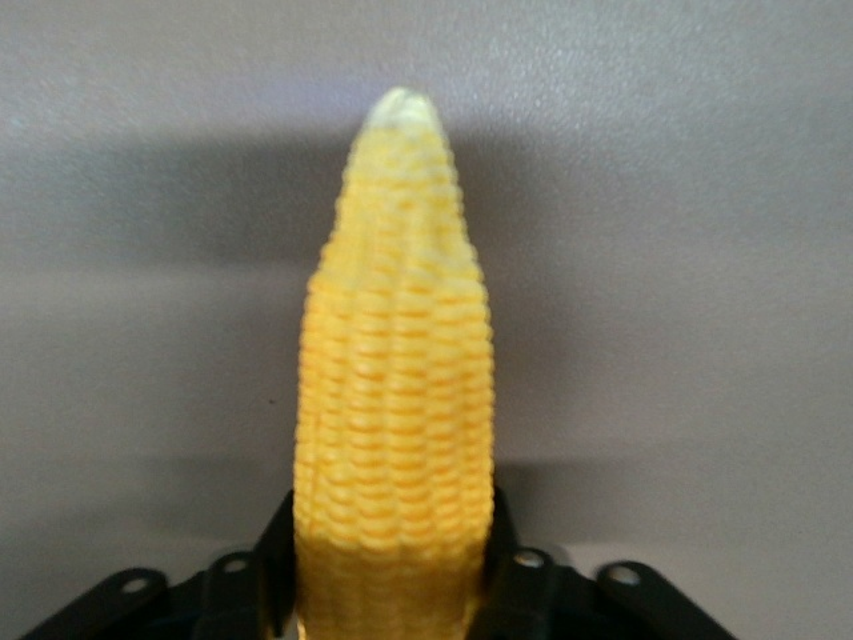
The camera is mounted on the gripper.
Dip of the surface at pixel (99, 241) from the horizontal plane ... 0°
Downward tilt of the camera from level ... 71°
